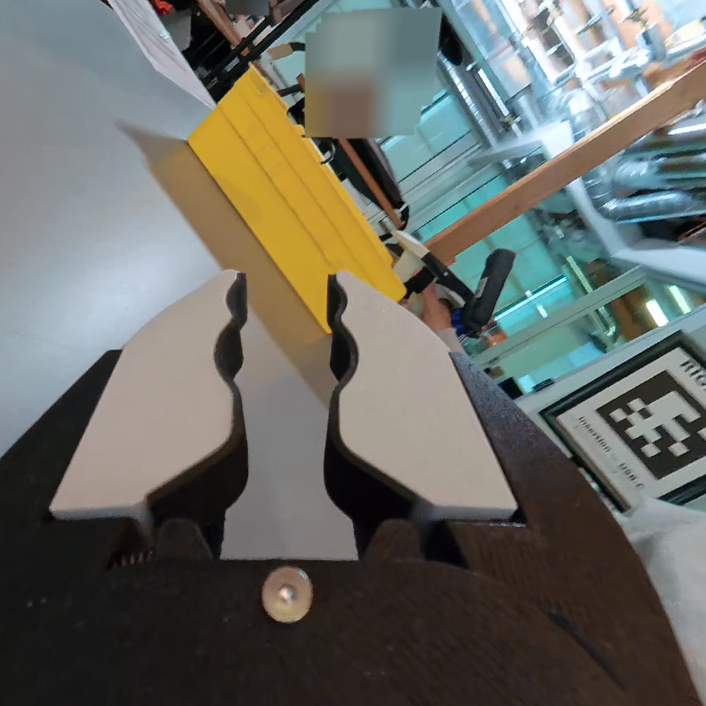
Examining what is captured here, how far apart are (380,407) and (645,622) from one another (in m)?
0.043

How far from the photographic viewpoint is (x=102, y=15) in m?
0.383

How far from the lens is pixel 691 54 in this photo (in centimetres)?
266.7

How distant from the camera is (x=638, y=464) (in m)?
0.924

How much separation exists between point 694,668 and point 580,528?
29.5 cm

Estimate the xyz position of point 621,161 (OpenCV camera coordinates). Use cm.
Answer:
(221.1, -165.0, 376.6)

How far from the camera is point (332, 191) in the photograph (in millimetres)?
417

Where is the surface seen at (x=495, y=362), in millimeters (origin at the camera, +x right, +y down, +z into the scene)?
(1312, 46, 4380)

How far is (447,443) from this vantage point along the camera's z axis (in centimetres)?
7.8

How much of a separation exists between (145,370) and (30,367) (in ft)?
0.265

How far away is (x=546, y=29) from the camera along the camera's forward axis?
411.3 cm

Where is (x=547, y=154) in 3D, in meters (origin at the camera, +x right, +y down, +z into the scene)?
(1.768, -1.886, 4.063)

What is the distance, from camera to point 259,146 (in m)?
0.404

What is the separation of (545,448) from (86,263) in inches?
7.71

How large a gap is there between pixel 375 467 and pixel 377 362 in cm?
2.6

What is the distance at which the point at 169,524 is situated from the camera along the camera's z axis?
0.197 feet

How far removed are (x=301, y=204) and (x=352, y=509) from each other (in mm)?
395

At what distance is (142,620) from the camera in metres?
0.048
